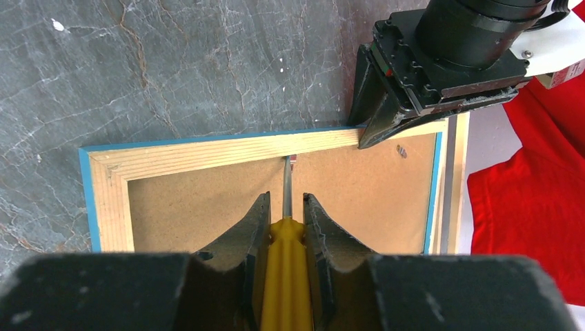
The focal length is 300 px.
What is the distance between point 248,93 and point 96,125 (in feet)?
0.305

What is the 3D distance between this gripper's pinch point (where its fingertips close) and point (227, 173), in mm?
59

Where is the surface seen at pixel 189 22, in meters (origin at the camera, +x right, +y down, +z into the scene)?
(-0.058, -0.082, 0.168)

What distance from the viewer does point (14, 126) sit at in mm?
124

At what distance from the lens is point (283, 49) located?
0.220 metres

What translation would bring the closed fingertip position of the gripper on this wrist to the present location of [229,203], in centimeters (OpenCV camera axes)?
(-3.9, 0.8, 4.7)

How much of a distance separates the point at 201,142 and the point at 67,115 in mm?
63

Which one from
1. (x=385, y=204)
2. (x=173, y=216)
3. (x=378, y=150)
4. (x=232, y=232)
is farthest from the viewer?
(x=385, y=204)

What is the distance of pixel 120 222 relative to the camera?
0.470 ft

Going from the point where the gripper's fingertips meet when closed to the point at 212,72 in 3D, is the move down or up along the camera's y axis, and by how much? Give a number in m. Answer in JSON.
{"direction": "up", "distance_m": 0.074}

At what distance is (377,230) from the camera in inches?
13.52

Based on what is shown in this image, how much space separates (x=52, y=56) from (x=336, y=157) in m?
0.207

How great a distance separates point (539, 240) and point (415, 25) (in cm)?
29.2

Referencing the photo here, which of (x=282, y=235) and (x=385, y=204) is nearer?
(x=282, y=235)

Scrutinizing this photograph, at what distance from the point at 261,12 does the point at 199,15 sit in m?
0.048

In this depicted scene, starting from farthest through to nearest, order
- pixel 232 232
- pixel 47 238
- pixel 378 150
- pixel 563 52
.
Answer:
pixel 378 150, pixel 563 52, pixel 47 238, pixel 232 232

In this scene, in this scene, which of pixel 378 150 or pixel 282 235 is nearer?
pixel 282 235

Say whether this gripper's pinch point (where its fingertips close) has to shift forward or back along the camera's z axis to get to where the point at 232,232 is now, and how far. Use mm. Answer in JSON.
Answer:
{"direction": "back", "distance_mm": 56}

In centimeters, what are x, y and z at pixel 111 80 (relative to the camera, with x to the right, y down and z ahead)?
(-8.9, -4.3, 14.6)

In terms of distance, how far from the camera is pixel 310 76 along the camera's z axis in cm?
24.3

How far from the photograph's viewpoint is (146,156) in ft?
0.487

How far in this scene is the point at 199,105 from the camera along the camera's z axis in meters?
0.180

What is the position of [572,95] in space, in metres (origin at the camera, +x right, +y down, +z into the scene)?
(0.310, -0.078, 0.325)

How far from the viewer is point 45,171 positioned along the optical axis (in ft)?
0.438

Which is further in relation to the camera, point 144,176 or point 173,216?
point 173,216

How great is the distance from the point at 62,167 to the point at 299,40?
17.5 cm

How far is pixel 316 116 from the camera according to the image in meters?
0.256
